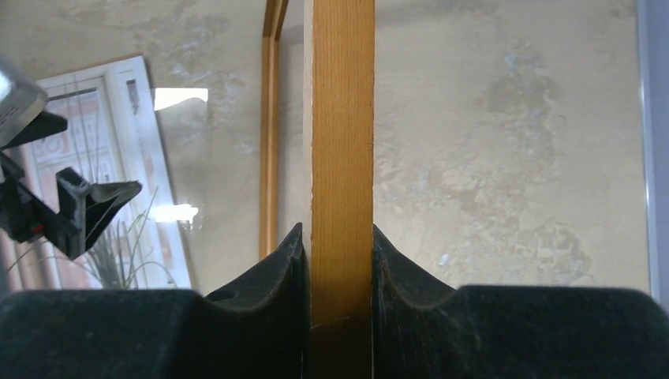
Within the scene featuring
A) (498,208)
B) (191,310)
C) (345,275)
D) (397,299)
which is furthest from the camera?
(498,208)

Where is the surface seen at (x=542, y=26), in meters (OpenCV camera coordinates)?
(0.248, -0.208, 0.417)

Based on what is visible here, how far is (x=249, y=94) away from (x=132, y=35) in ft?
0.561

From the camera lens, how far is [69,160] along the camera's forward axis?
433 millimetres

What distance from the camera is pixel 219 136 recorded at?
0.430 metres

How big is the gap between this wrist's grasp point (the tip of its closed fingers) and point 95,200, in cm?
18.6

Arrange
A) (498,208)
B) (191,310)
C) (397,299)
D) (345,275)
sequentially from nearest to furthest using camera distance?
(191,310) < (397,299) < (345,275) < (498,208)

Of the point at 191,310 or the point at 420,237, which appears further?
the point at 420,237

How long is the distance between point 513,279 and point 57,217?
46.5 centimetres

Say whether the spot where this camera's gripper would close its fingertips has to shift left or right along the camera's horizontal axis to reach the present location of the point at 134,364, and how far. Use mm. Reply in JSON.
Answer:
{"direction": "left", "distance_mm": 17}

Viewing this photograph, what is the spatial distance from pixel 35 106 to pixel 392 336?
0.736ft

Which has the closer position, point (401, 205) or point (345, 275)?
point (345, 275)

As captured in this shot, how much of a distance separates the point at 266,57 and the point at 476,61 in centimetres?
25.7

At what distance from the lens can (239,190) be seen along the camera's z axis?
1.410 ft

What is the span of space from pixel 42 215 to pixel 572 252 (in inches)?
21.11

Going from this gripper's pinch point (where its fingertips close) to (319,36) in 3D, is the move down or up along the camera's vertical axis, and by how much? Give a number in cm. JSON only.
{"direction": "up", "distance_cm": 6.2}

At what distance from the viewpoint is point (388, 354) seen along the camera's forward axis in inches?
2.99

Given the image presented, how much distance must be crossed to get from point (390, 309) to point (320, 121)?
56 millimetres

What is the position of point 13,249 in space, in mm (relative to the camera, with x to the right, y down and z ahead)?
(-422, 70, 436)

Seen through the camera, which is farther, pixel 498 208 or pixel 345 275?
pixel 498 208

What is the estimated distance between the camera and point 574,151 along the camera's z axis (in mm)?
417

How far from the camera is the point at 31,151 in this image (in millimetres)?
434

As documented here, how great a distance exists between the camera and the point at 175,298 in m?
0.035

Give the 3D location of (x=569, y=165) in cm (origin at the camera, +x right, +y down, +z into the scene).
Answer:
(28.1, -3.7, 41.7)

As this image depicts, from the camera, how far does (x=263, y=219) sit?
42.8 cm

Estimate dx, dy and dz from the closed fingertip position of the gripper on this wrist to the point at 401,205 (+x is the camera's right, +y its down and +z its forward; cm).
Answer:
(7.7, -0.3, 27.5)

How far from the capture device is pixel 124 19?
0.432 metres
